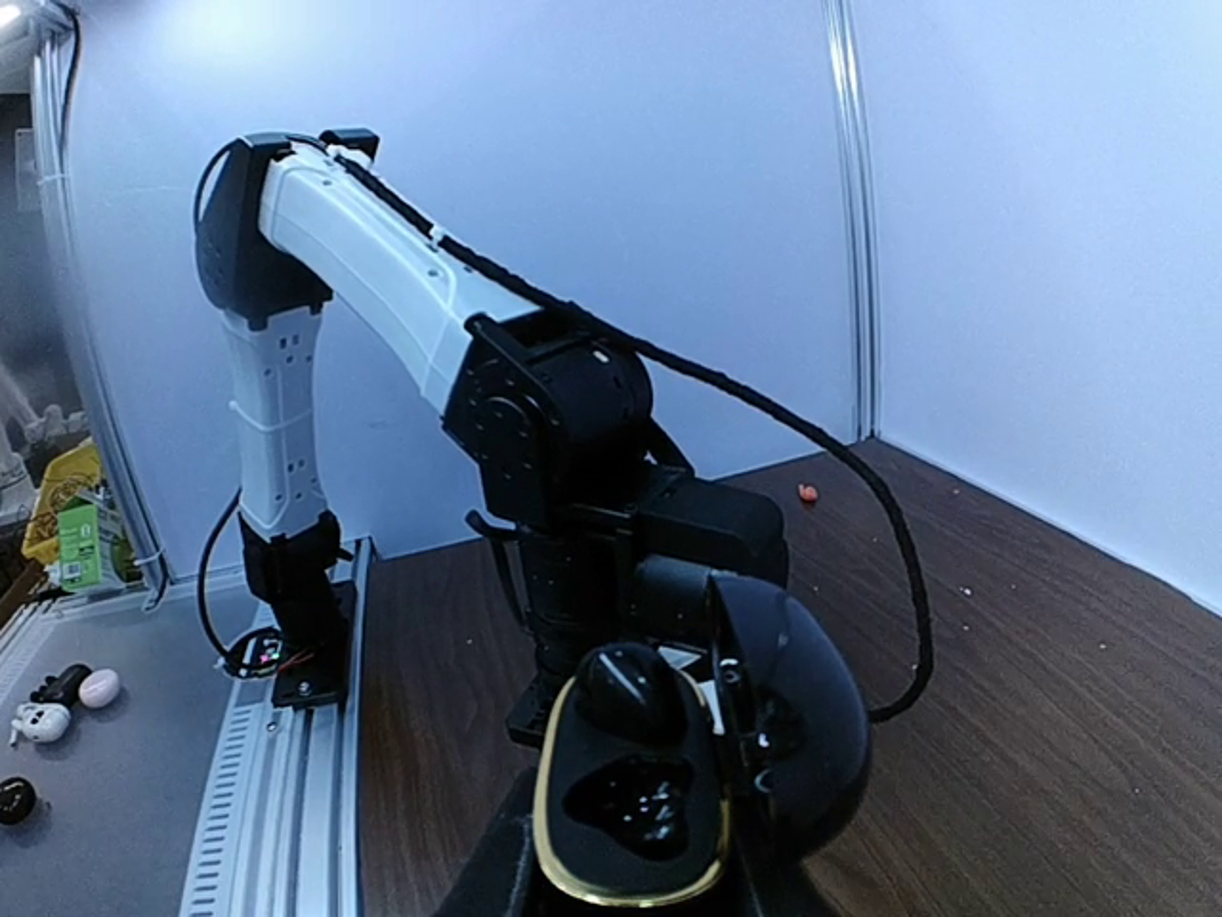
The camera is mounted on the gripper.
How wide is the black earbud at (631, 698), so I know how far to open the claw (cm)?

1.4 centimetres

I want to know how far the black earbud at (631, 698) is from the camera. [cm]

8.2 centimetres

